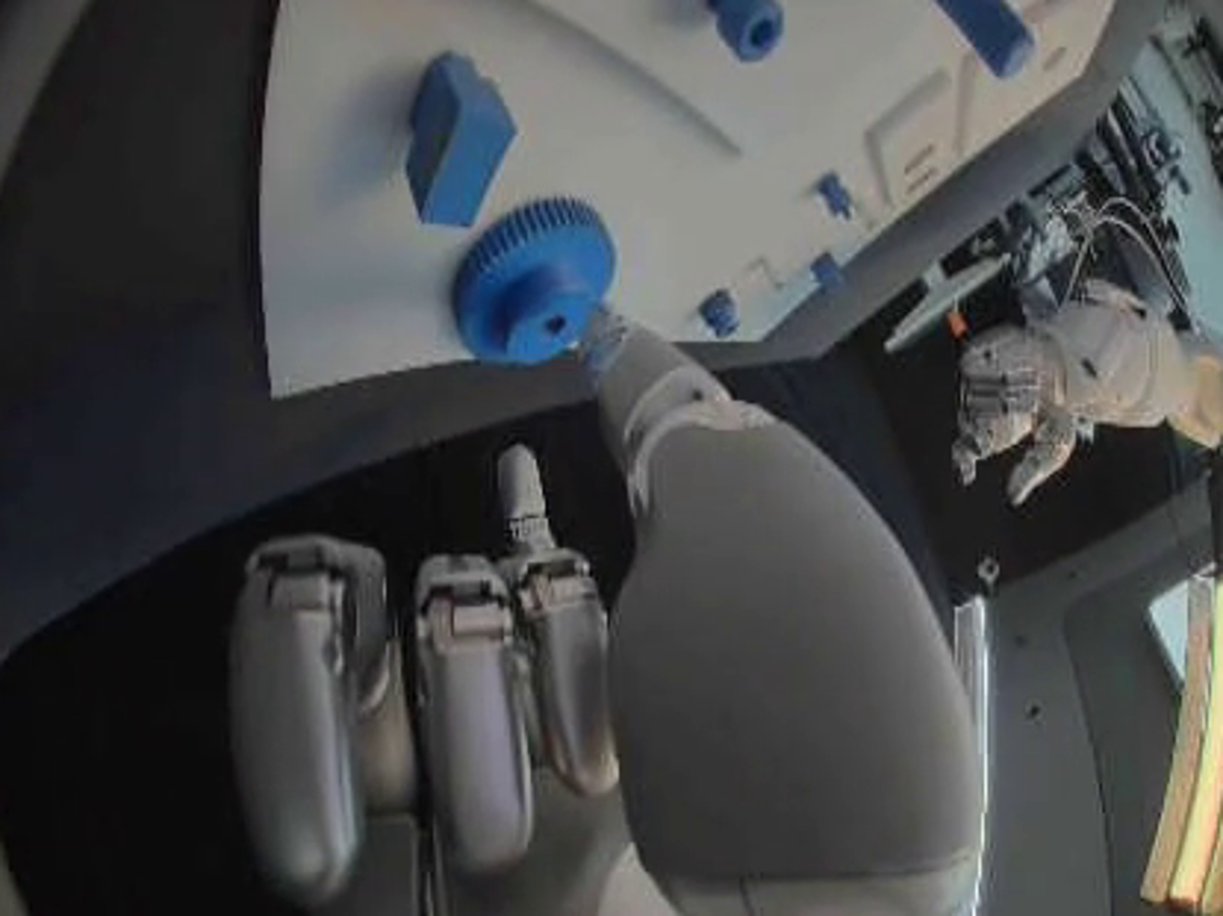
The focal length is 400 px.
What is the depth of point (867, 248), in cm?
28.9
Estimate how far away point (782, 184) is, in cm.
15.3
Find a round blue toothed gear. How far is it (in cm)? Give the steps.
Position in the image: (534, 281)
Opposite edges: (469, 348), (600, 217)
Span in pixels = sqrt((600 - 469)^2 + (348 - 217)^2) = 185 px
Actual span: about 5.6 cm
Distance = focal length * actual span / span in pixels = 400 * 5.6 / 185 = 12.1 cm
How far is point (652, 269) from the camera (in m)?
0.168
